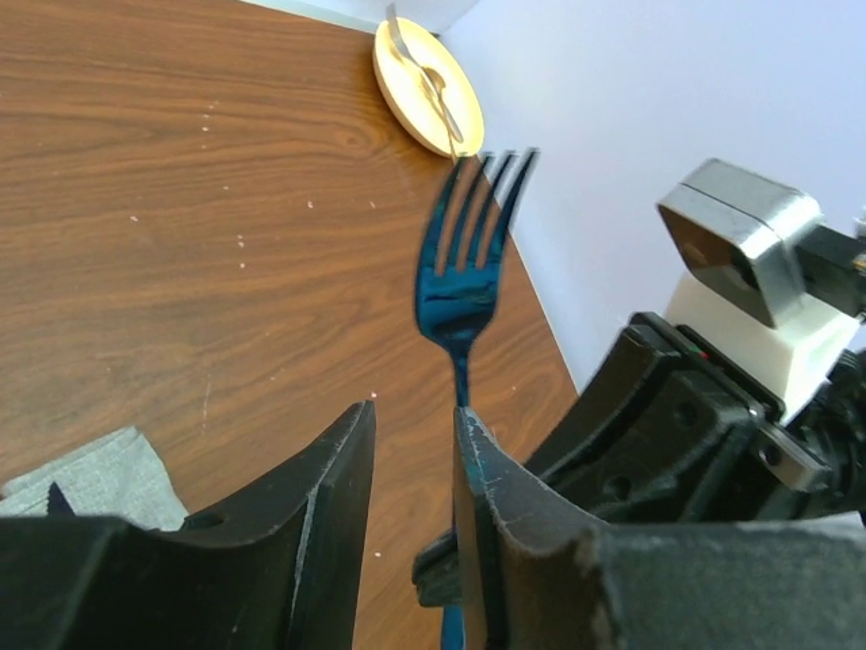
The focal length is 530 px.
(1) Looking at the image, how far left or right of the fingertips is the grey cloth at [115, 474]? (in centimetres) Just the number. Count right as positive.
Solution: -18
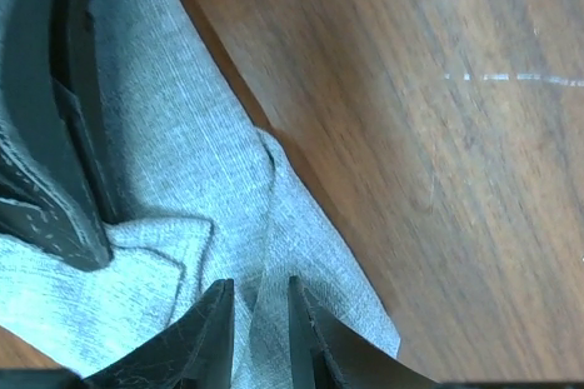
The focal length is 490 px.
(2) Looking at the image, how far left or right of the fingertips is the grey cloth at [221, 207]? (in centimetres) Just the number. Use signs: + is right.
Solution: -1
